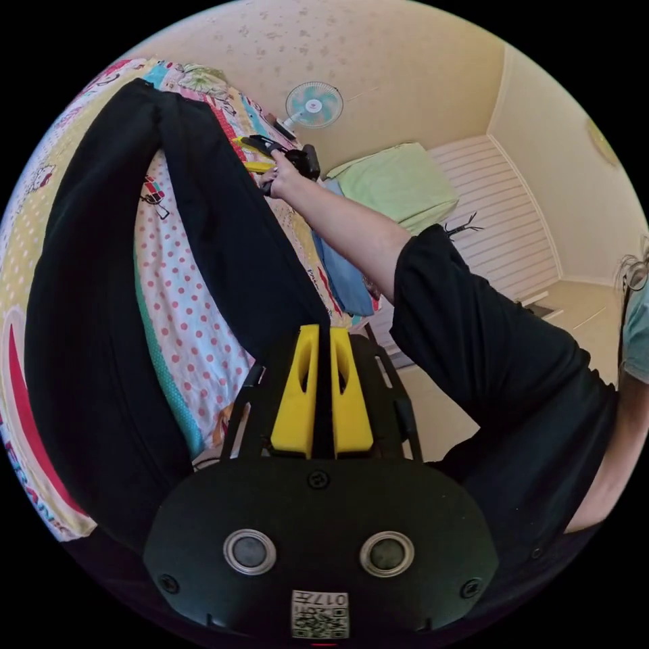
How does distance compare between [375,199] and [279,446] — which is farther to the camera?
[375,199]

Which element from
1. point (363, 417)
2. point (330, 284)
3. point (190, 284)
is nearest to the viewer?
point (363, 417)

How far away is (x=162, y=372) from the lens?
161 mm

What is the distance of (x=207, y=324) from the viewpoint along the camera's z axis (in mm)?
228

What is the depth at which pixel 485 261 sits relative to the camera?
1.928 m

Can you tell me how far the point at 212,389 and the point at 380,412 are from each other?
8.62 inches

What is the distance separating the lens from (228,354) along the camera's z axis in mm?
239

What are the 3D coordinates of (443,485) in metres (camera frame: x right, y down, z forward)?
(0.037, 0.048, 0.042)

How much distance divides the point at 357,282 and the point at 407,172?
2003mm

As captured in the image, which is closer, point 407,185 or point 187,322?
point 187,322

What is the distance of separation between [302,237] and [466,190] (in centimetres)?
269.0

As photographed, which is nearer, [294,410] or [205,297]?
[294,410]

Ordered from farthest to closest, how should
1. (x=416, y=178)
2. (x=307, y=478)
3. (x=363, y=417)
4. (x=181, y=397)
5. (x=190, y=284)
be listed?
(x=416, y=178) > (x=190, y=284) > (x=181, y=397) > (x=363, y=417) > (x=307, y=478)

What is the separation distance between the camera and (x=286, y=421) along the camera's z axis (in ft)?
0.224

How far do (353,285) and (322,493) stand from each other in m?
0.771

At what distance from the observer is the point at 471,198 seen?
1709 millimetres

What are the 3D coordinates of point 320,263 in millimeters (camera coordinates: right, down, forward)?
(-27, -242, 645)

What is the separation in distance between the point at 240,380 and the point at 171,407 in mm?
101

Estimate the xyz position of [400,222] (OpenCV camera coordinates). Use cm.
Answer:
(82.5, -126.8, 188.5)

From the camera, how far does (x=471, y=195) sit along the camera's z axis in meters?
1.689

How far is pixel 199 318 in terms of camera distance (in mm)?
220

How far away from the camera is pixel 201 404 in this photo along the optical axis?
0.622 feet

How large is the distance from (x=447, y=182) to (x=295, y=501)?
279.6 cm
